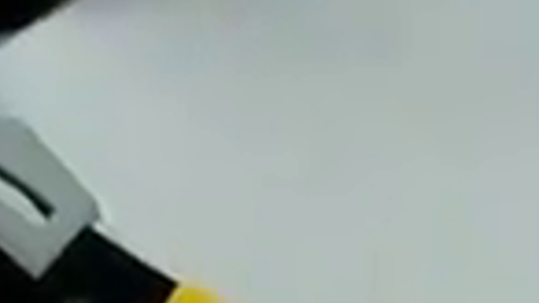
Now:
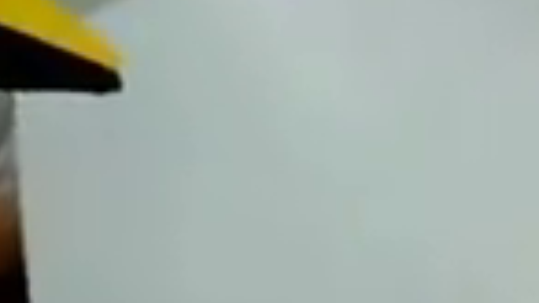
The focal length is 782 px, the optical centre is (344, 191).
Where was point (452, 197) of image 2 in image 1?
[104, 194]
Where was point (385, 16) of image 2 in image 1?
[91, 79]
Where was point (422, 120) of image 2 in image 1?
[96, 146]
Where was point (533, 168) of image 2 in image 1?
[170, 161]
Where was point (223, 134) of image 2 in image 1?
out of view
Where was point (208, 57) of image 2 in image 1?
out of view
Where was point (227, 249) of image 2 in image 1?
out of view
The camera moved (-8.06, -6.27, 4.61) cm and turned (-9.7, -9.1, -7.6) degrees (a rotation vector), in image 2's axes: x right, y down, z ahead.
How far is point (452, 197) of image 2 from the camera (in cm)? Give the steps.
Same point in image 1: (104, 194)
Lens distortion: too large to triangulate
Estimated depth ≈ 26.5 cm
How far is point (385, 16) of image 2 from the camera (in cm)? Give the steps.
Same point in image 1: (91, 79)
Lens distortion: too large to triangulate
Estimated depth ≈ 37.0 cm
